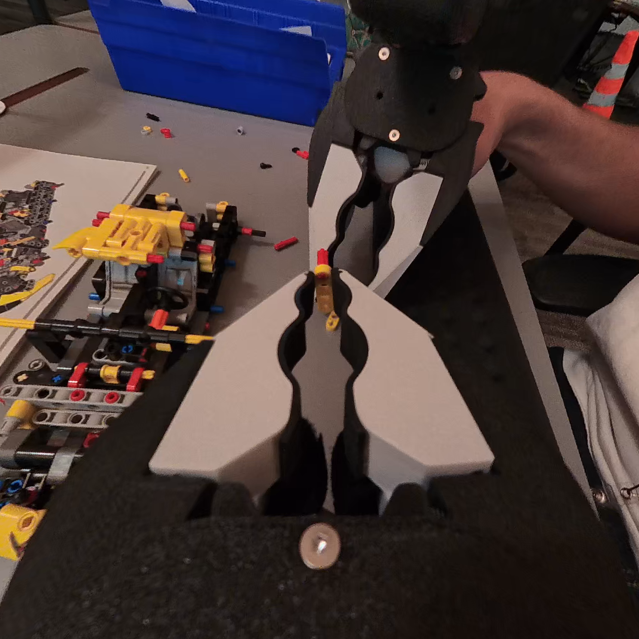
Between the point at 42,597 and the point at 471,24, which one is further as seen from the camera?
the point at 471,24

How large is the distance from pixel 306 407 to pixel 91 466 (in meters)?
0.155

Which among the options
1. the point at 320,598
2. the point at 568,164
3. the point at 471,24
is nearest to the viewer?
the point at 320,598

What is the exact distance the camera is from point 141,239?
196 mm

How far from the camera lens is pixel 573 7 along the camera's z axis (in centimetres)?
84.7

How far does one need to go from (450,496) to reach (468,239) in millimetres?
280

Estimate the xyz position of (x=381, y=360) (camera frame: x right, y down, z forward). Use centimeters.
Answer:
(1.6, 1.0, 8.8)

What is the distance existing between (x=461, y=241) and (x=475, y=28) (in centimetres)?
17.6

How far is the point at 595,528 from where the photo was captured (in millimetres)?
56

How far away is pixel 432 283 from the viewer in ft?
0.862

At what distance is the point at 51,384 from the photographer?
17.9cm

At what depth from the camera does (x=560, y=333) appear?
1.230 metres

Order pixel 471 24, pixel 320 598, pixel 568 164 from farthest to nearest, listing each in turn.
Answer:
pixel 568 164, pixel 471 24, pixel 320 598

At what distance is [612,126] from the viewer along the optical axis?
0.247 metres

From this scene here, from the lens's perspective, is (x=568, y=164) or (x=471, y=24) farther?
(x=568, y=164)

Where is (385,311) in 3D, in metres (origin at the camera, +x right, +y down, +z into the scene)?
(0.021, -0.003, 0.106)

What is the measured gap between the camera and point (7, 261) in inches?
9.98

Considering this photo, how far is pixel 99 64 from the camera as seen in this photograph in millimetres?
506

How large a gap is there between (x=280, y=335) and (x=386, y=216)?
0.264 m

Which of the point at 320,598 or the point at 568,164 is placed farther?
the point at 568,164

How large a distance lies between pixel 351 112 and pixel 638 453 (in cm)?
29.0

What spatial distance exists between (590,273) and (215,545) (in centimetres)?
43.9

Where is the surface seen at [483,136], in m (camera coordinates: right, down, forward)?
(0.109, -0.122, 0.220)
